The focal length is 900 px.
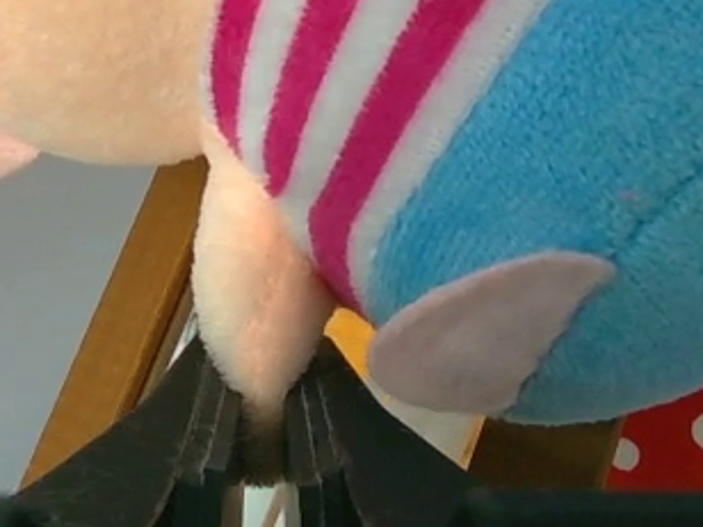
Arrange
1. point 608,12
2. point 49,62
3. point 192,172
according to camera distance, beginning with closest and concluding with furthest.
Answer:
point 608,12
point 49,62
point 192,172

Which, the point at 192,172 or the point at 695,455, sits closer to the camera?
the point at 192,172

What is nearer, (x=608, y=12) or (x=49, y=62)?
(x=608, y=12)

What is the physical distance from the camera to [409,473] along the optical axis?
0.087 m

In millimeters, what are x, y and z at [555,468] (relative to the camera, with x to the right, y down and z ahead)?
(31, 31, 141)

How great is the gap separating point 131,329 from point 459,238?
0.095 meters

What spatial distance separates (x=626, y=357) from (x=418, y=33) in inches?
1.70

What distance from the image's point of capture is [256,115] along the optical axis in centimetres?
10.6

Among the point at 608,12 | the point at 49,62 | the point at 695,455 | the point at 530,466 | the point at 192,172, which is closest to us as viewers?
the point at 608,12

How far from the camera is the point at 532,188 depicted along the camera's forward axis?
98 millimetres

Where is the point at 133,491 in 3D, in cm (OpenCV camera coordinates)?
(-2.0, 2.1, 8.0)

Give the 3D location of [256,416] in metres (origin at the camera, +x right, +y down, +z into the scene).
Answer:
(-0.013, 0.020, 0.119)

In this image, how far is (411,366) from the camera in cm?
10.9

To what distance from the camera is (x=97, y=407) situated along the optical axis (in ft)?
0.571

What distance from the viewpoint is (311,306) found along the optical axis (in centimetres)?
11.8

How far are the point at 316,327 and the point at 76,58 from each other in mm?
47

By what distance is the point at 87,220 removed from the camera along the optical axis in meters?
0.405

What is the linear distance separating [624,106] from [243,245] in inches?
1.91

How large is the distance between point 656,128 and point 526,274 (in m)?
0.020

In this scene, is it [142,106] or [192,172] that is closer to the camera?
[142,106]

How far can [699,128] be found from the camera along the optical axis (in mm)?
92

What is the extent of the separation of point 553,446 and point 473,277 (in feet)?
0.170

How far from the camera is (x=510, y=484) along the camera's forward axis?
0.458ft
